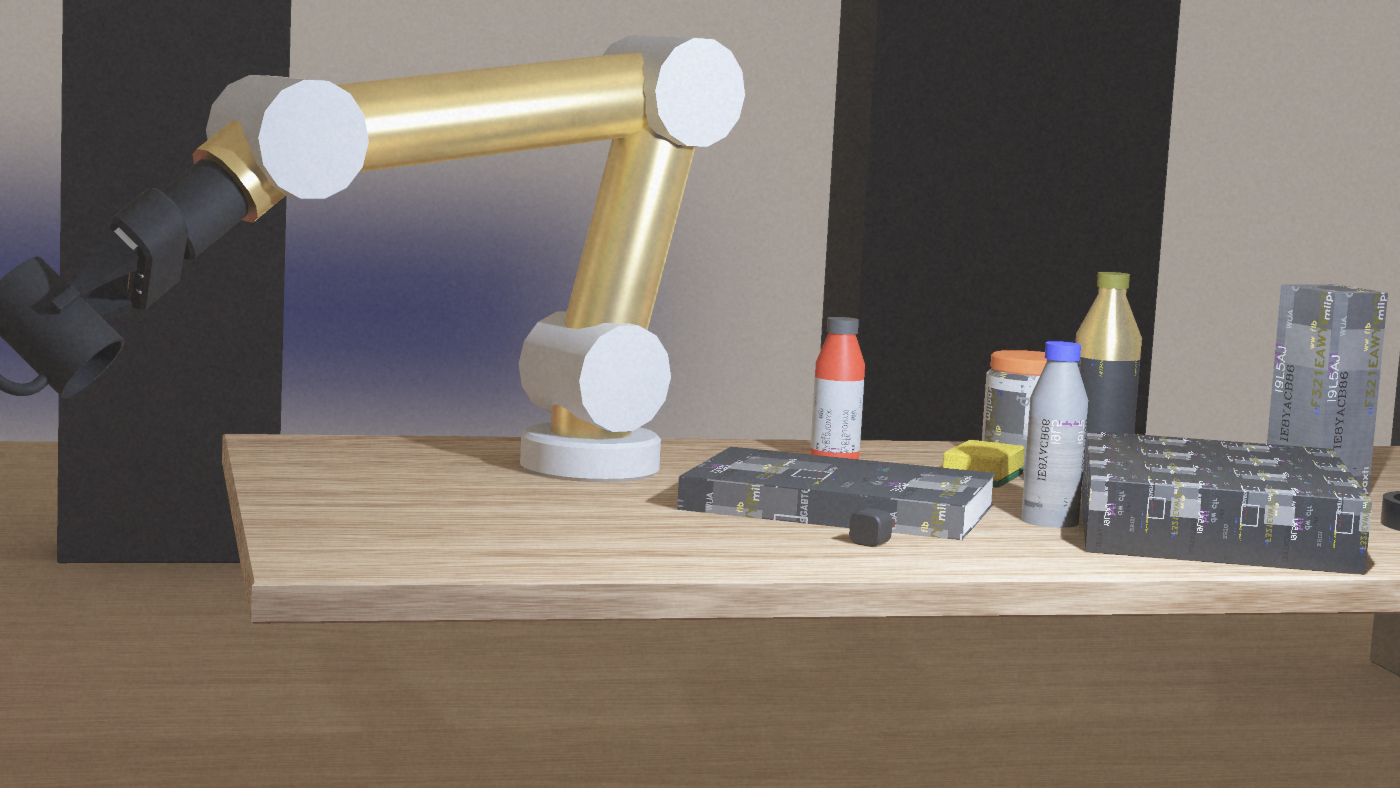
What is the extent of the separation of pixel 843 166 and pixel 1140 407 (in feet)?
2.81

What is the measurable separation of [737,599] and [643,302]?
449 millimetres

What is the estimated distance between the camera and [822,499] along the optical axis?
1909 millimetres

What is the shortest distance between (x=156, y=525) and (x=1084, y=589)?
3367mm

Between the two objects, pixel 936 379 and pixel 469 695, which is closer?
pixel 469 695

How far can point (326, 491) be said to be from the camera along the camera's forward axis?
1.95m

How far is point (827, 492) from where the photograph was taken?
1.91 metres

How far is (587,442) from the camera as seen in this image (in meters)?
2.05

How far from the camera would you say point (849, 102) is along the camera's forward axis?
501.4 centimetres

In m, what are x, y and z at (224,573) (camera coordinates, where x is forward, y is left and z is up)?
(4.760, 0.989, -0.373)

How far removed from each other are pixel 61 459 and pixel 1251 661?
244.6 centimetres

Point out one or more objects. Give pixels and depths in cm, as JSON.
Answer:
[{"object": "bottle", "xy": [1056, 441], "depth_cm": 194.3}, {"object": "book", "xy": [837, 491], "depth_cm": 191.0}]

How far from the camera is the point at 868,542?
6.026ft

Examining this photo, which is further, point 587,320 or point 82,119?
point 82,119

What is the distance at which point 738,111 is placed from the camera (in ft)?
6.82

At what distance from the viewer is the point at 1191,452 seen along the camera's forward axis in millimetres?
2007

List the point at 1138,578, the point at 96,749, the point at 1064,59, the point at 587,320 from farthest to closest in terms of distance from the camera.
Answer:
the point at 1064,59 → the point at 96,749 → the point at 587,320 → the point at 1138,578

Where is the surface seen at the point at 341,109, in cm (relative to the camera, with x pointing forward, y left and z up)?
(187.3, 29.3, 23.3)
